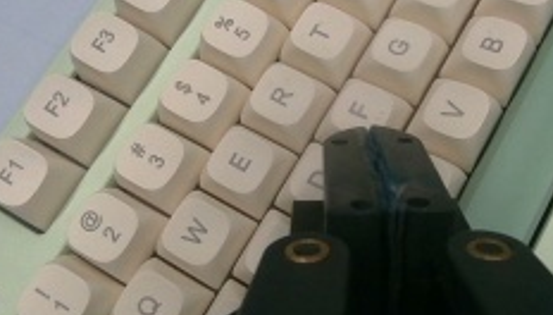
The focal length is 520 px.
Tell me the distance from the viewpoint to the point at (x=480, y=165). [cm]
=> 11.2 centimeters.
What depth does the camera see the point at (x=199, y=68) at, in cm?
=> 13.0 centimeters.
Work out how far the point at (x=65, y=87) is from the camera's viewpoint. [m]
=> 0.134 meters.
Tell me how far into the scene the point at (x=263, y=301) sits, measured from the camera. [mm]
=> 66 millimeters.
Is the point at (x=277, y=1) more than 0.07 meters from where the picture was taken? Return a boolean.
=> True
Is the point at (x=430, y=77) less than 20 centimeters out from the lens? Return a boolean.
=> True
